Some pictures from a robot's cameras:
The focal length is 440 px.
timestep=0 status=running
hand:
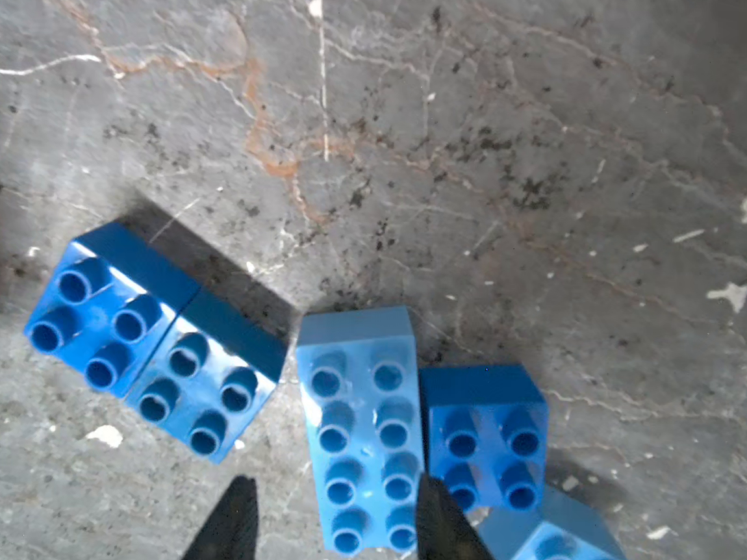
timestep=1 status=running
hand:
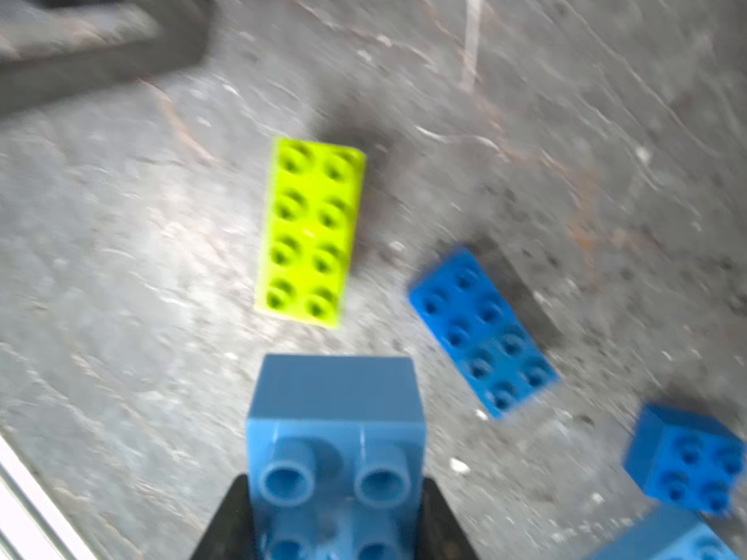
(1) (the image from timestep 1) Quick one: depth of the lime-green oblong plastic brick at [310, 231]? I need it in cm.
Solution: 16.5
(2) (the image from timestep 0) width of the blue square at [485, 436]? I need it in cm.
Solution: 3.0
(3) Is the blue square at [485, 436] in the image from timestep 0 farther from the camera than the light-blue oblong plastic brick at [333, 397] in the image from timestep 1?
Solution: Yes
